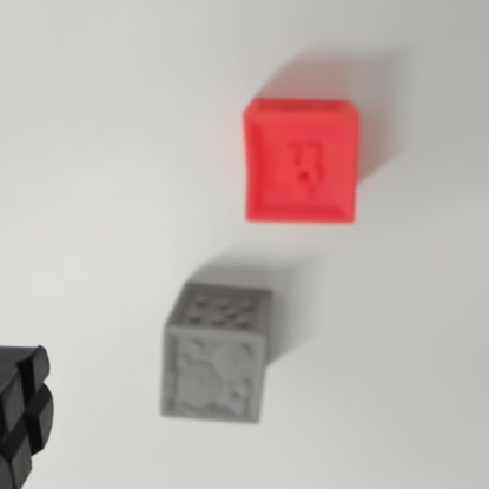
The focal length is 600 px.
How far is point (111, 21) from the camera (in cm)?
31.3
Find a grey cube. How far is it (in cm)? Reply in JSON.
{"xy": [217, 324], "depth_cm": 31.8}
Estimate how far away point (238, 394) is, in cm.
31.6
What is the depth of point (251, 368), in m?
0.31
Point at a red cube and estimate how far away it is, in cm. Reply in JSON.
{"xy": [302, 141], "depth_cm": 28.1}
